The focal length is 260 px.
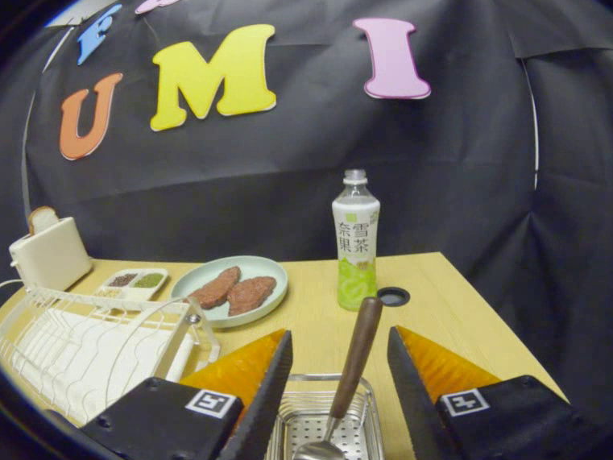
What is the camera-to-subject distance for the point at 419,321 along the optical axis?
0.325 m

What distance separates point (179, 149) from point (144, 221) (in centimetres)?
24.6

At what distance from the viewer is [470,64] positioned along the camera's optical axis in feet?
1.378

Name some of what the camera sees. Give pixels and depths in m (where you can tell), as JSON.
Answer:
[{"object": "wire basket", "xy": [322, 425]}, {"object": "plate", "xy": [254, 268], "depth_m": 0.505}, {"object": "white dish rack", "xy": [93, 349]}]

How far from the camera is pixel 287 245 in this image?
0.624 metres

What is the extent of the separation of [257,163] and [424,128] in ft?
1.288

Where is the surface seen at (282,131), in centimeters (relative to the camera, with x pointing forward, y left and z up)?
(53.7, 5.9, 24.9)

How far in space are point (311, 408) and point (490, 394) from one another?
20.1 centimetres

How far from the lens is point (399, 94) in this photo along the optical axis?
1.578ft

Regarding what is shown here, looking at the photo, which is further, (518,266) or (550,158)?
(518,266)

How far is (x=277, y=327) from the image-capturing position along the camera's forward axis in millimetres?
349

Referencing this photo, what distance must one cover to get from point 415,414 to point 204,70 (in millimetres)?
747

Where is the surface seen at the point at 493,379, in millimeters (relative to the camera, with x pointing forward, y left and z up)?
(67, -74, -73)

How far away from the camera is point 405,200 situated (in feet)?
1.852

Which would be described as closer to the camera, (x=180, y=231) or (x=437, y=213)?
(x=437, y=213)

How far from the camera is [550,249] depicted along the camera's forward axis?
1.478 feet

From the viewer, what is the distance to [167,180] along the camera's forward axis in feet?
1.916

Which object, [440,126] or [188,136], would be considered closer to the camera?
[440,126]
